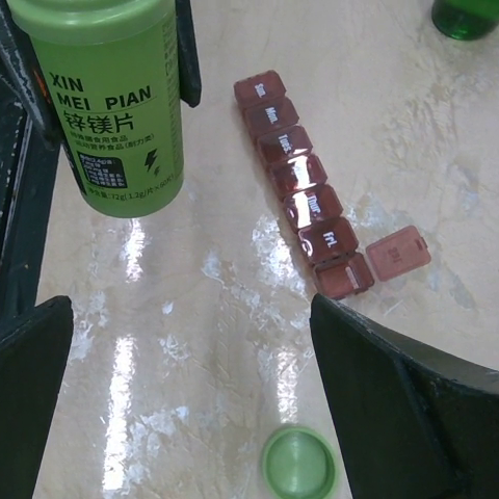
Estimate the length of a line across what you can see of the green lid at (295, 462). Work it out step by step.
True size ≈ 4.7 cm
Edge pixels: (262, 462), (333, 462)
Size in the image = 333 − 262 = 71 px
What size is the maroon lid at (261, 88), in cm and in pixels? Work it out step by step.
True size ≈ 3.9 cm
Edge pixels: (235, 97), (280, 82)
Size in the image = √((280 − 235)² + (97 − 82)²) = 47 px
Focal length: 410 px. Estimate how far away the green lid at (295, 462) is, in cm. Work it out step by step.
Distance from the camera = focal length × true size / size in the image = 410 × 4.7 / 71 = 27.1 cm
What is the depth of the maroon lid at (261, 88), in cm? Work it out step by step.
Distance from the camera = focal length × true size / size in the image = 410 × 3.9 / 47 = 34.0 cm
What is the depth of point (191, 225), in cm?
33.6
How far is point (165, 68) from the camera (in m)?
0.130
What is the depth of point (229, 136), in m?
0.357
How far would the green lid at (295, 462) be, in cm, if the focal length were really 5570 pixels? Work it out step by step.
Distance from the camera = focal length × true size / size in the image = 5570 × 4.7 / 71 = 368.7 cm
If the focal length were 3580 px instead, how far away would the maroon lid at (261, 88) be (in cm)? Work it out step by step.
Distance from the camera = focal length × true size / size in the image = 3580 × 3.9 / 47 = 297.1 cm
